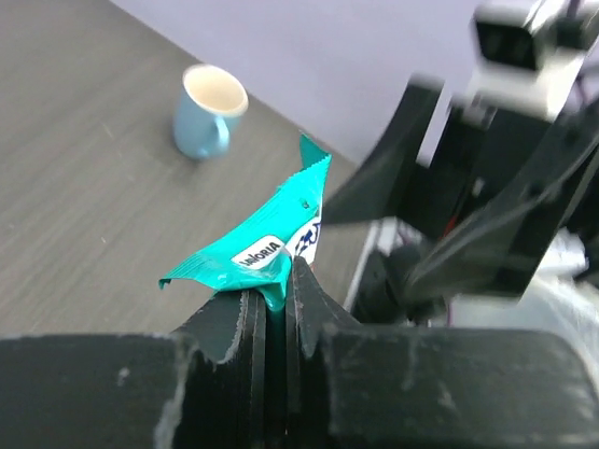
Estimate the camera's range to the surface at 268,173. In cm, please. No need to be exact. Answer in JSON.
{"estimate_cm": 63}

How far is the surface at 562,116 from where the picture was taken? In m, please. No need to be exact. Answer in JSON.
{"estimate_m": 0.22}

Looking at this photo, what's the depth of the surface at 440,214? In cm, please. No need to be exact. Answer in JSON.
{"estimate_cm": 28}

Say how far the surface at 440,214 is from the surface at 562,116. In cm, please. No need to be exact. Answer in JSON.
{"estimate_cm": 9}

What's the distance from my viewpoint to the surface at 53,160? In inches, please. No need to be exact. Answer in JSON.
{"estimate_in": 19}

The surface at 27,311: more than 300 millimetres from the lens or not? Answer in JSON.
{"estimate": true}

